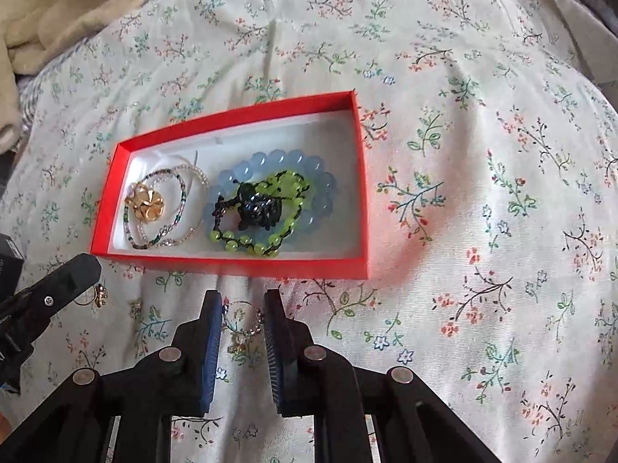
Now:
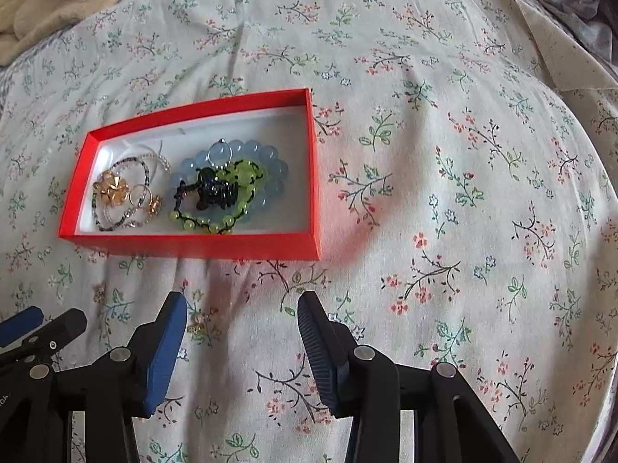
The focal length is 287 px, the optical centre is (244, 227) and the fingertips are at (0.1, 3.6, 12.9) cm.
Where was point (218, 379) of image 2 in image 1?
[258, 402]
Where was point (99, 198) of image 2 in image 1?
[132, 214]
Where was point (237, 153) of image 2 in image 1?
[280, 164]
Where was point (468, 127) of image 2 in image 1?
[517, 127]
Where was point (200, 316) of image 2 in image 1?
[241, 336]
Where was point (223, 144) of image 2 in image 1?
[264, 155]
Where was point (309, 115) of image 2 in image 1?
[357, 118]
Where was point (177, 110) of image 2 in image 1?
[212, 117]
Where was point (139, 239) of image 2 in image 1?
[176, 258]
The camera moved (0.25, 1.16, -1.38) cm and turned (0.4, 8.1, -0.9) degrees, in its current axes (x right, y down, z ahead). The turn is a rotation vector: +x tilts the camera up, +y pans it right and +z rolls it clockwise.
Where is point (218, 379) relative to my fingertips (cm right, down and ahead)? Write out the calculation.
Same point in image 1: (258, 402)
Lens distortion: too large to triangulate
Depth by eye ≈ 16.8 cm
Right of the camera ≈ -1.7 cm
Down from the camera ≈ 9.9 cm
From the fingertips = (right, down, depth) - fingertips = (-1.7, 9.9, 16.8) - (0.1, 3.6, 12.9) = (-1.8, 6.3, 3.9) cm
Would the fingertips close on that exact spot? no
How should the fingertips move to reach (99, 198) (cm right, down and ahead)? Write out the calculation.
Same point in image 1: (132, 214)
Lens distortion: too large to triangulate
Depth by eye ≈ 19.9 cm
Right of the camera ≈ -11.0 cm
Down from the camera ≈ -2.2 cm
From the fingertips = (right, down, depth) - fingertips = (-11.0, -2.2, 19.9) - (0.1, 3.6, 12.9) = (-11.1, -5.8, 7.0) cm
Would the fingertips close on that exact spot? no
